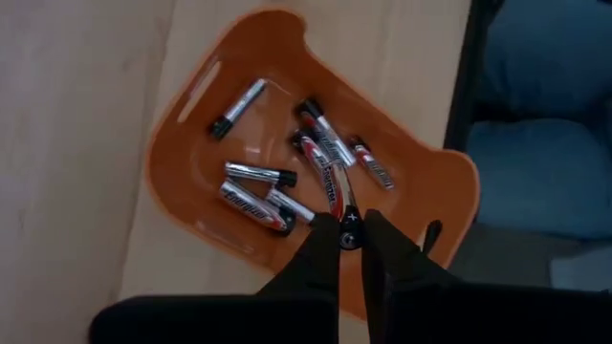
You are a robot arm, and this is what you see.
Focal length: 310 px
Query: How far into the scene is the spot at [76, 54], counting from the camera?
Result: 158 millimeters
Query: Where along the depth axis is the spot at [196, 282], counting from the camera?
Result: 184 millimeters
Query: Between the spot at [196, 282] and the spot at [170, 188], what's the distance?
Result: 76 millimeters
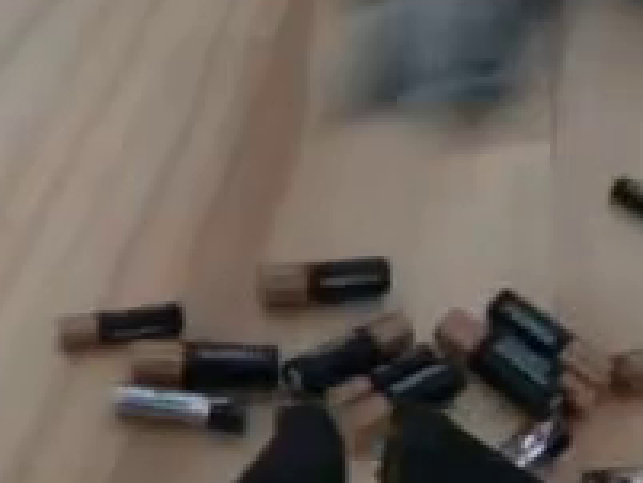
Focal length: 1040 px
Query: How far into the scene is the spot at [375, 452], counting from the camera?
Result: 328 millimeters
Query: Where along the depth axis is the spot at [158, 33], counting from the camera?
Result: 518 millimeters
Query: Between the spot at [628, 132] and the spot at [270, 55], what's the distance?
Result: 175 millimeters
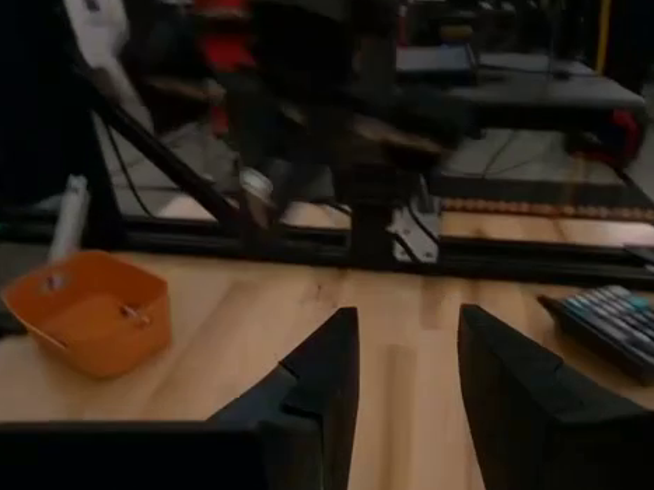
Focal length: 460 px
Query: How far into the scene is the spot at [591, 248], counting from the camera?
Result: 563 millimeters
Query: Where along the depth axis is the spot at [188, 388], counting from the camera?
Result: 417 millimeters
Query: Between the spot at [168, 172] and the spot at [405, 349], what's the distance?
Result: 350 millimeters
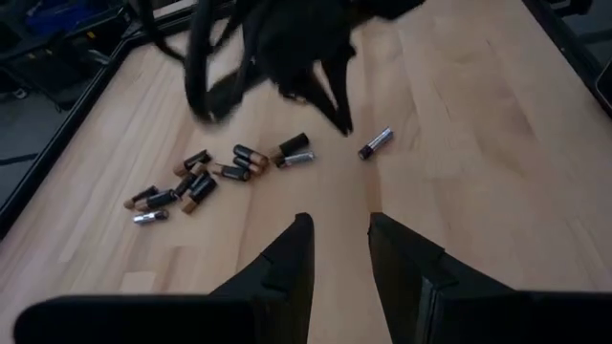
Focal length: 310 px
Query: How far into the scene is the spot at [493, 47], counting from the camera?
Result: 349 millimeters
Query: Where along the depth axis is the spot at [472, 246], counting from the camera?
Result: 235 millimeters
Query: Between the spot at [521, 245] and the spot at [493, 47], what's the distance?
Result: 240 millimeters
